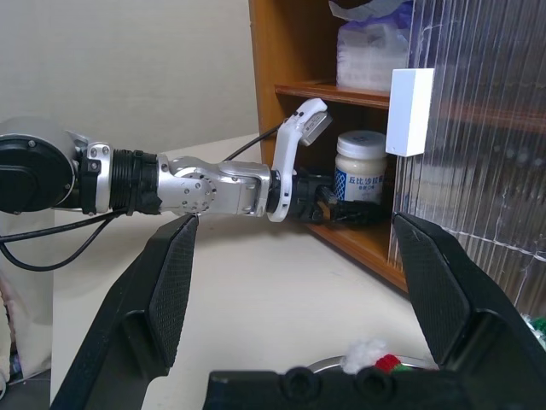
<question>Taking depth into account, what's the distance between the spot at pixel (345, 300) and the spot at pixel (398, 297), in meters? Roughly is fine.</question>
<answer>0.05</answer>
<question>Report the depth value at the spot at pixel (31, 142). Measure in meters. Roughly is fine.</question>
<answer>0.24</answer>
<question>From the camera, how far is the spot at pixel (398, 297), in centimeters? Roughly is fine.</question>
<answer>30</answer>
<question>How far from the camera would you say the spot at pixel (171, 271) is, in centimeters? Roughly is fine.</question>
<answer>8</answer>
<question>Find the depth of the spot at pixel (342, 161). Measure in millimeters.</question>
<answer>345</answer>
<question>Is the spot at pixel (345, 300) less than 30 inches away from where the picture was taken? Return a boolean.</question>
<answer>true</answer>
